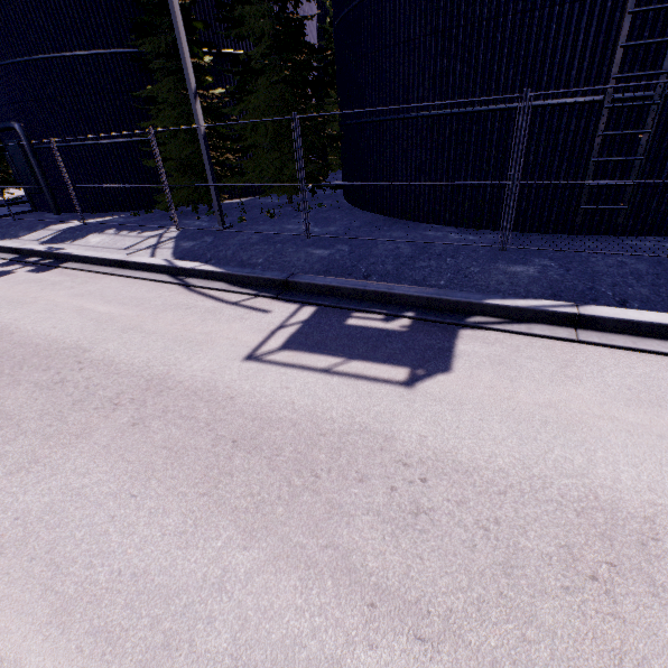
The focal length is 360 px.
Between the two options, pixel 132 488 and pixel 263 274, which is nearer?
pixel 132 488

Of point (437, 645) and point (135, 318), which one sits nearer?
point (437, 645)

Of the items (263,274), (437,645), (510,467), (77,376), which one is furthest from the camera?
(263,274)

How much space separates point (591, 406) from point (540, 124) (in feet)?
24.3

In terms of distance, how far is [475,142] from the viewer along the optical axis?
9091mm

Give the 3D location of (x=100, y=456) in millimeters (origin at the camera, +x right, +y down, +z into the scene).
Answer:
(-2411, 1261, 3797)

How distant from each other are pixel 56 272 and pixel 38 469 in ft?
25.9

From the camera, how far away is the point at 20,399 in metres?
4.78

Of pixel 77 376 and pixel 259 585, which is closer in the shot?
pixel 259 585

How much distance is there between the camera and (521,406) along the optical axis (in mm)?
3939

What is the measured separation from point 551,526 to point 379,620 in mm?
1505

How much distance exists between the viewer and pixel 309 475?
3.38m

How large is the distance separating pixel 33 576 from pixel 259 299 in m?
5.01

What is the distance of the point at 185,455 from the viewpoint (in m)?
3.71

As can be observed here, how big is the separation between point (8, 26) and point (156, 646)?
21.7 metres

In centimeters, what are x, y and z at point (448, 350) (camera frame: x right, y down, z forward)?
(162, 22, 501)

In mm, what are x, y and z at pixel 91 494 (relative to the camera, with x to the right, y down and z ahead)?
(-2230, 1475, 3393)

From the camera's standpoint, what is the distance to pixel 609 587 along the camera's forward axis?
2.40 metres

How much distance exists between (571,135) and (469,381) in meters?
7.35

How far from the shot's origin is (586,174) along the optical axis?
7.90 meters

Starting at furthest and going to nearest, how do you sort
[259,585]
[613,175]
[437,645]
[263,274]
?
[613,175] → [263,274] → [259,585] → [437,645]

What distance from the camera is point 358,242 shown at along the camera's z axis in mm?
9680

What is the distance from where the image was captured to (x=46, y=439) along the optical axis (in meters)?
4.08
